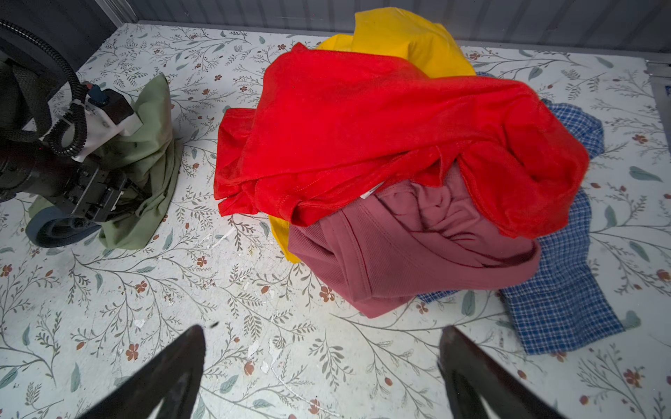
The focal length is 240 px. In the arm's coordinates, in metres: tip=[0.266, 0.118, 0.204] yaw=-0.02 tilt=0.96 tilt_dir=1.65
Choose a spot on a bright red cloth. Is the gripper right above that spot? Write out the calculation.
Bright red cloth: pixel (352, 123)
Spot straight below the gripper: (345, 336)
Gap right in the picture: about 0.021 m
Gap up in the picture: about 0.166 m
Picture right, in the arm's axes = (cos(yaw), sin(yaw)) = (cos(-0.02), sin(-0.02)) = (1.000, -0.020)
Picture up, in the arm's axes = (-sin(yaw), cos(yaw)) = (0.020, 1.000)
Move = gap right * picture right + gap up * picture up = 0.021 * (1.000, -0.020) + 0.166 * (0.020, 1.000) = (0.024, 0.166) m
Target = tip + move = (0.266, 0.118) + (0.024, 0.166) = (0.290, 0.284) m
Distance to move = sqrt(0.024^2 + 0.166^2) = 0.168 m
Lined up (within 0.02 m)? 0.168 >= 0.02, so no
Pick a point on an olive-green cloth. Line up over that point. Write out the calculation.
Olive-green cloth: pixel (145, 153)
Spot straight below the gripper: (345, 336)
Gap right in the picture: about -0.259 m
Gap up in the picture: about 0.210 m
Picture right, in the arm's axes = (cos(yaw), sin(yaw)) = (cos(-0.02), sin(-0.02)) = (1.000, -0.020)
Picture up, in the arm's axes = (-sin(yaw), cos(yaw)) = (0.020, 1.000)
Move = gap right * picture right + gap up * picture up = -0.259 * (1.000, -0.020) + 0.210 * (0.020, 1.000) = (-0.255, 0.215) m
Target = tip + move = (0.266, 0.118) + (-0.255, 0.215) = (0.011, 0.333) m
Distance to move = sqrt((-0.255)^2 + 0.215^2) = 0.334 m
Already lined up (within 0.02 m)? 0.334 >= 0.02, so no
